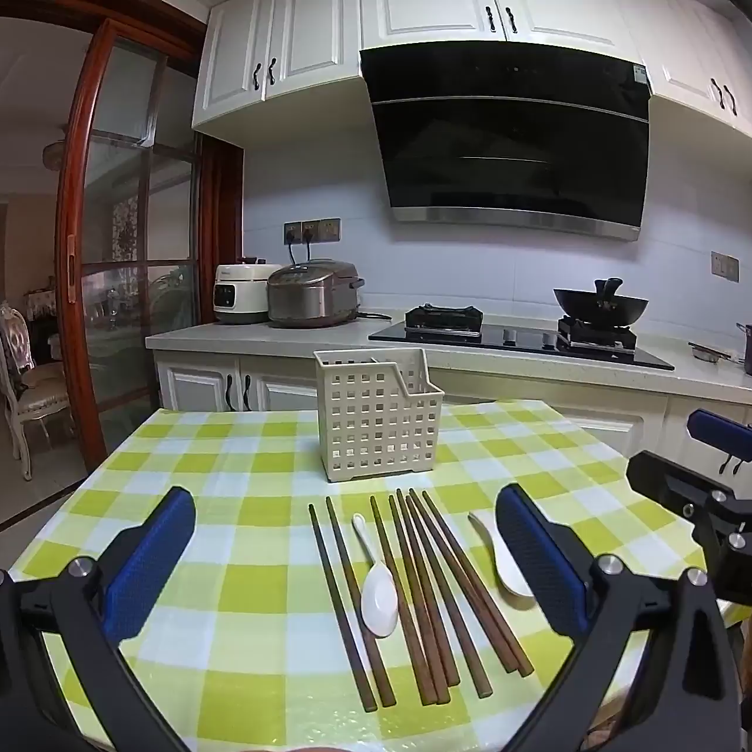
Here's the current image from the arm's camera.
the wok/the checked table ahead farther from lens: wok
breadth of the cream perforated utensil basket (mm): 149
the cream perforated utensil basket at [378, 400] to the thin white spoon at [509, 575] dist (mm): 240
